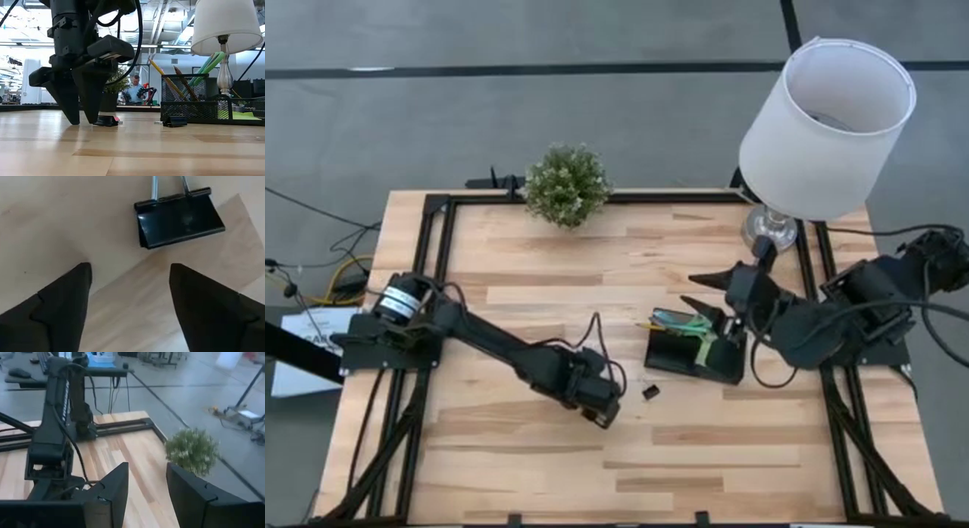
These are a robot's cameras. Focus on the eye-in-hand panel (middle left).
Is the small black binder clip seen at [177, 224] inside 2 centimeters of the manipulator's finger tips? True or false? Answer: false
